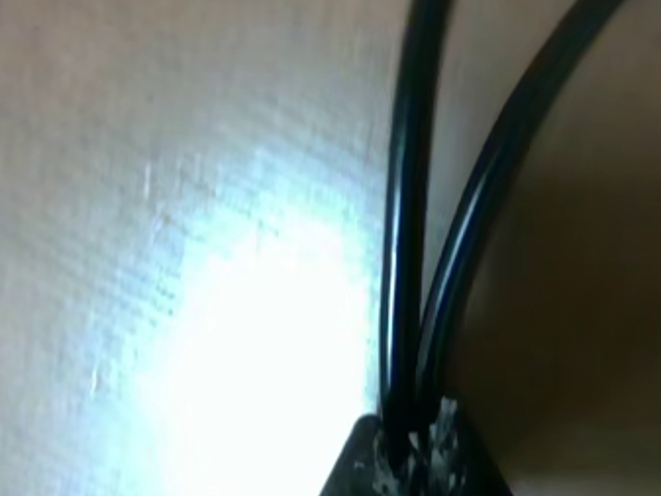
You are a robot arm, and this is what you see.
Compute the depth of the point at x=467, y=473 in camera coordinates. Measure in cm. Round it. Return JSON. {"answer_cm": 7}
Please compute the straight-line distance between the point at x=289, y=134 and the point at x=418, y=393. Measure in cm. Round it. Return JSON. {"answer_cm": 4}
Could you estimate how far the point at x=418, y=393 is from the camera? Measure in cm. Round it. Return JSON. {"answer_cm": 9}
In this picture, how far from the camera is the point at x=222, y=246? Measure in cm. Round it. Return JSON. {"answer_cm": 10}
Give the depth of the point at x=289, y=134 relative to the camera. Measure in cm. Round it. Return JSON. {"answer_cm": 9}
